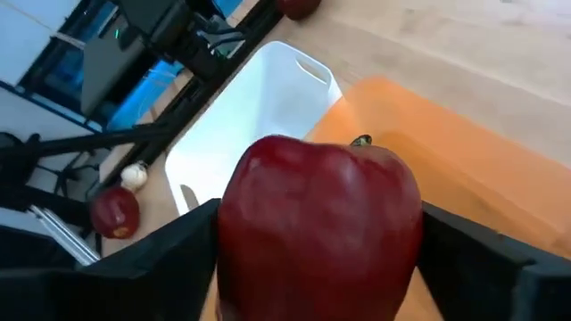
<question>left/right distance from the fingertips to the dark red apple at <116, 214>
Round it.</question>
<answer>left: 11 inches</answer>
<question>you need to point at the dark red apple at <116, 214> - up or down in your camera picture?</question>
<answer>down</answer>
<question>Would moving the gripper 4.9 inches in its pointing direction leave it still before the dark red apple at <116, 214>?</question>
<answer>yes</answer>
